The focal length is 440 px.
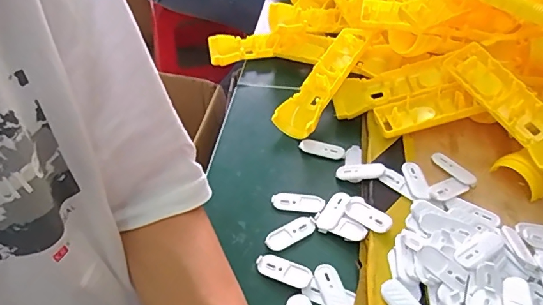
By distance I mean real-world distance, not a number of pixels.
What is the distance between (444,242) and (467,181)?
0.093 metres

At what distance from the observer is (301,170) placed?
461 mm

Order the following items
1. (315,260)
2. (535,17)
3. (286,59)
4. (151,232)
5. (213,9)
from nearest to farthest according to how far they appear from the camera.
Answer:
1. (151,232)
2. (315,260)
3. (535,17)
4. (286,59)
5. (213,9)

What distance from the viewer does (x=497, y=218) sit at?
386 millimetres

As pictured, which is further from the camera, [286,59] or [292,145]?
[286,59]

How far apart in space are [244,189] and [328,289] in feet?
0.445

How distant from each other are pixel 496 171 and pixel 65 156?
38.9 centimetres

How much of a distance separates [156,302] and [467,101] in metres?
0.363

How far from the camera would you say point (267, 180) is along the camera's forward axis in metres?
0.448

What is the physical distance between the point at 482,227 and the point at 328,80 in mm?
229

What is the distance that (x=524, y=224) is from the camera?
1.248ft

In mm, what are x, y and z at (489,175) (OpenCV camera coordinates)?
(220, 23, 434)

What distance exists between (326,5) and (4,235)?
50.8 cm

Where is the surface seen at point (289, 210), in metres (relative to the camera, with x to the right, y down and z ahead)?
(0.018, 0.056, 0.422)

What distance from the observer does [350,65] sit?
1.670ft

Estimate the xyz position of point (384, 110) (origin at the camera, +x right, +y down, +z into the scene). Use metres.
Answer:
(0.126, -0.047, 0.483)

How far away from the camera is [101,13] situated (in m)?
0.266

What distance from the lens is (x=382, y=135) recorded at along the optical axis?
18.34 inches

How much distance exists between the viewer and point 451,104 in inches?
18.54

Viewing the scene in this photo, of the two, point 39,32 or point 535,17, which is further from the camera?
point 535,17

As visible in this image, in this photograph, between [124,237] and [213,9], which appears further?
[213,9]

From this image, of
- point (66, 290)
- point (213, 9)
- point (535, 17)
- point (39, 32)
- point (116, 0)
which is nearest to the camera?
point (39, 32)

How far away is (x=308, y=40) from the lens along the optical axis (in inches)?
23.11
